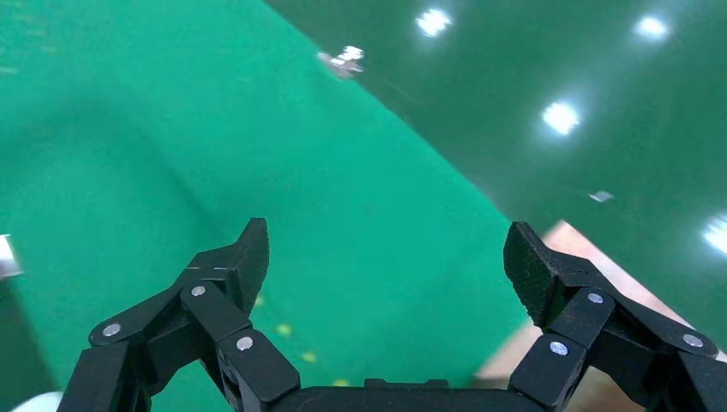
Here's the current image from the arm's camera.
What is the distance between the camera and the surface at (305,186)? 55.1 centimetres
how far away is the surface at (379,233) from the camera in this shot 51.5 centimetres
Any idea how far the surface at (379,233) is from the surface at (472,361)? 19.8 centimetres
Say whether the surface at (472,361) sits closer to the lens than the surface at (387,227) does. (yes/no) yes
